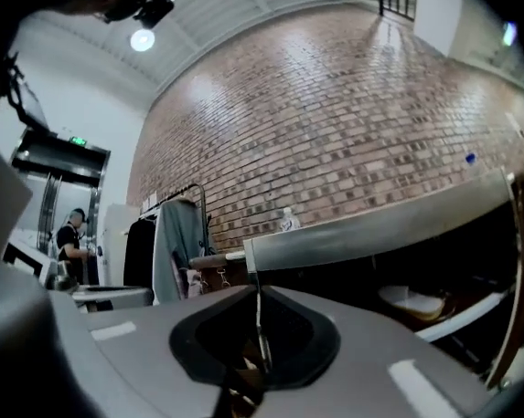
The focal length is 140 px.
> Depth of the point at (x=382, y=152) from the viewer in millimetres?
608 mm.
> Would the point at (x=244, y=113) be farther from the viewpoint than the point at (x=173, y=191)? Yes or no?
No.
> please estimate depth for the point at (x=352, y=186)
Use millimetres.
659 mm.
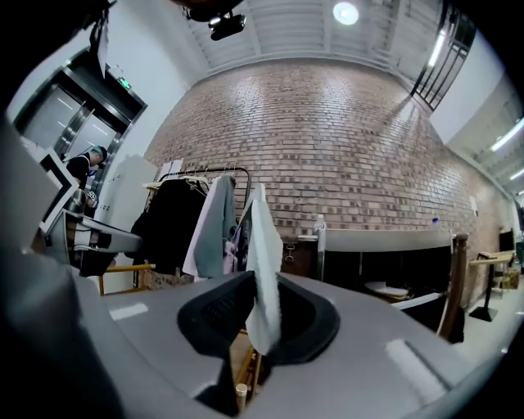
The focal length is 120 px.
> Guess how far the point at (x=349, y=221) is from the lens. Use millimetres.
822 mm.
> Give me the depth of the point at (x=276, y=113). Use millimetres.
1279 mm.
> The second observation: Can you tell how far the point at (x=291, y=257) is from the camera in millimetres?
444 mm.
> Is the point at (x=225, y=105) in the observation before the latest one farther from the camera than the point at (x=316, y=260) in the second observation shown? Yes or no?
Yes.
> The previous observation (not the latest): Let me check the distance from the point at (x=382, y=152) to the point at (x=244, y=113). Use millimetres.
1079 mm.
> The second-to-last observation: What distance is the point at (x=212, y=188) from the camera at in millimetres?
1059 mm.
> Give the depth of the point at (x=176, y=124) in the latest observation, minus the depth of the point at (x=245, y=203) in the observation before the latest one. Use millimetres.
855 mm.
